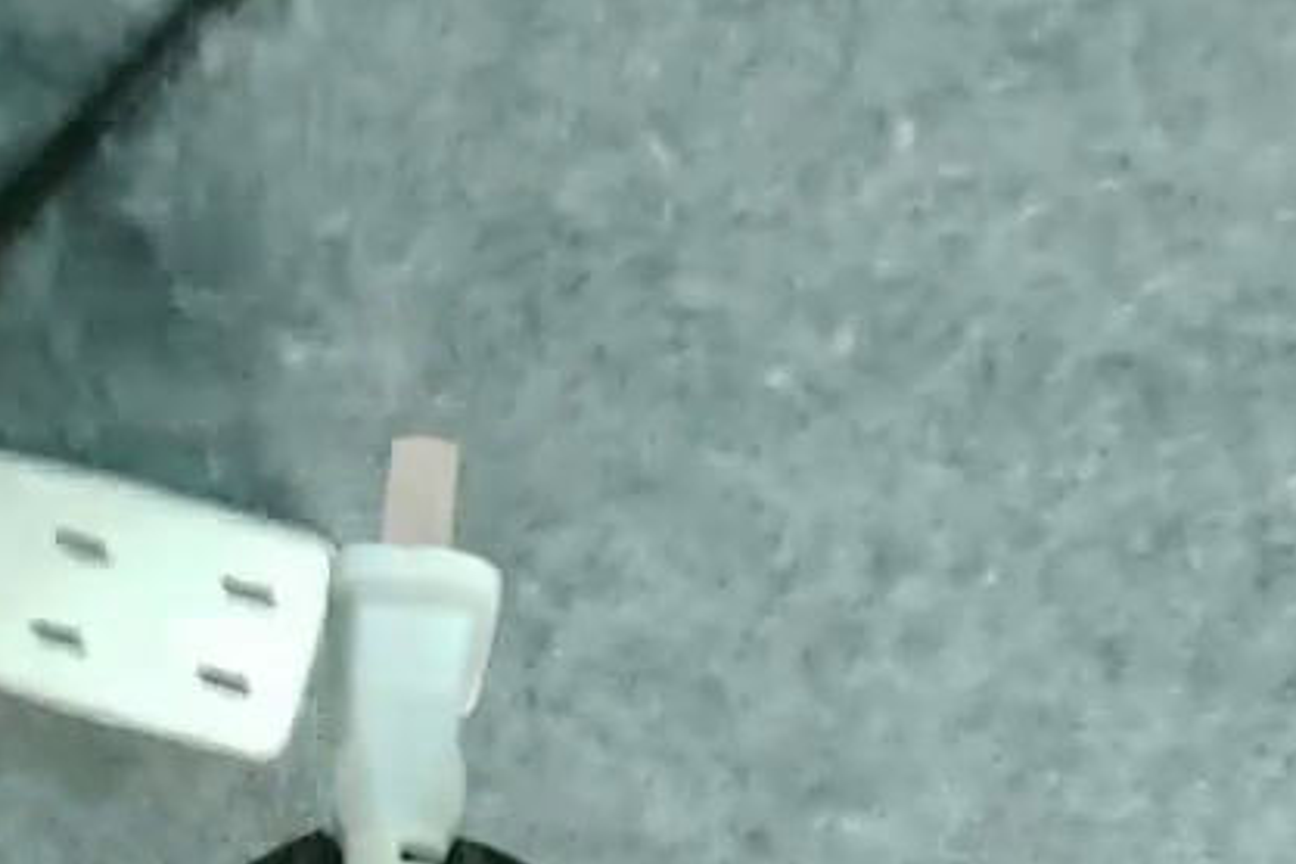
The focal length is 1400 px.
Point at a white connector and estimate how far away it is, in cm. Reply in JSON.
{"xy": [110, 601], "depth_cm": 17.3}
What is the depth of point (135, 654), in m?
0.17
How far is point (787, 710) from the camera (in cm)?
19.7
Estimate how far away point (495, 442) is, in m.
0.19
